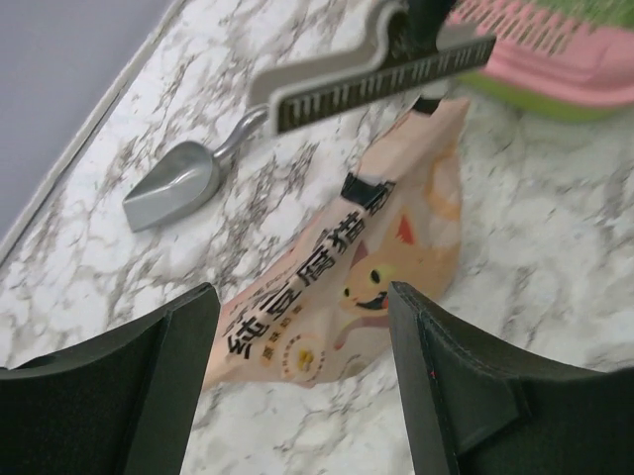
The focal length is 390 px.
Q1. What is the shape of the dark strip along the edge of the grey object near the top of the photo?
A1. The dark strip is long, straight and narrow, with small teeth or ridges along it.

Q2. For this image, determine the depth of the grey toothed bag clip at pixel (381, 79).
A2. 18 centimeters

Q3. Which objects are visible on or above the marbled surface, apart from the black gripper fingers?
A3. A grey scoop, a crinkled bag with cartoon printing, a grey object with a dark toothed strip, and a pink and green slotted container are visible.

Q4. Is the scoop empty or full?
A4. The scoop appears to be empty.

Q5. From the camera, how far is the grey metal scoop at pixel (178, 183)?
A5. 51 centimeters

